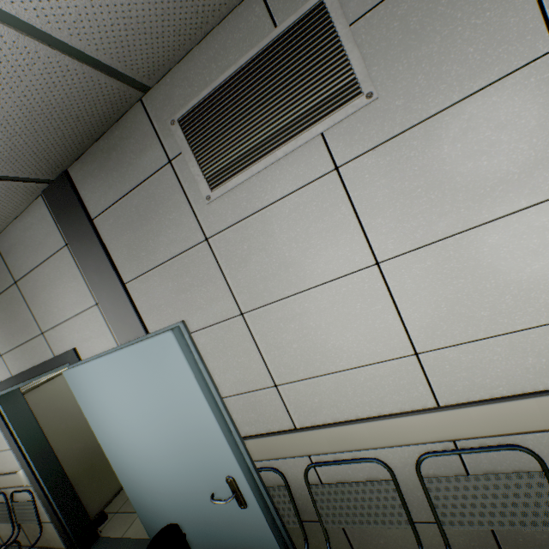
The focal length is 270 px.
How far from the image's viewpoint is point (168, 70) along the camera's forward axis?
1427mm

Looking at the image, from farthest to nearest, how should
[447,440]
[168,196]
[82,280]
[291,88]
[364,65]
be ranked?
[82,280], [168,196], [447,440], [291,88], [364,65]

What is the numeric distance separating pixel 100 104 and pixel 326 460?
2375 millimetres

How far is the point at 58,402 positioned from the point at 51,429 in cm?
30

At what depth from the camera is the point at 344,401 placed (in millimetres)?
1536

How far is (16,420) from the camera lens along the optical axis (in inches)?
119

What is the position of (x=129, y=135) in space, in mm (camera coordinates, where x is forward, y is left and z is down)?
(1631, 864, -823)

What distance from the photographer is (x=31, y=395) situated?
3281mm

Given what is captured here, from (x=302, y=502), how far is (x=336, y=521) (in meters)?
0.27

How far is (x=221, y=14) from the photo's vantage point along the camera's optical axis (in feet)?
4.11

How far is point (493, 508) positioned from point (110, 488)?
4307 millimetres

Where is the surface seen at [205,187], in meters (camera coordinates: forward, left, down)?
(1.51, 0.38, -0.48)

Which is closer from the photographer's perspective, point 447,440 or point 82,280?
point 447,440

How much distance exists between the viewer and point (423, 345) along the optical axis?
4.34 feet

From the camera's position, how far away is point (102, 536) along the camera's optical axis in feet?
10.7

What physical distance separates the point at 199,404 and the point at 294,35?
76.4 inches

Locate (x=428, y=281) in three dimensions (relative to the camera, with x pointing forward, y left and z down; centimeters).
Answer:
(125, -70, 3)

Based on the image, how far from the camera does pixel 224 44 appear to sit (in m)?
1.33

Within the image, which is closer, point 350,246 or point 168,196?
point 350,246

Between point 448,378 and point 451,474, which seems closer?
point 448,378

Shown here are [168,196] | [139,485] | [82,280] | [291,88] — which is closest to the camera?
[291,88]

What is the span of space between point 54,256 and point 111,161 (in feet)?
3.17

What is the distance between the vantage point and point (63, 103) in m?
1.34
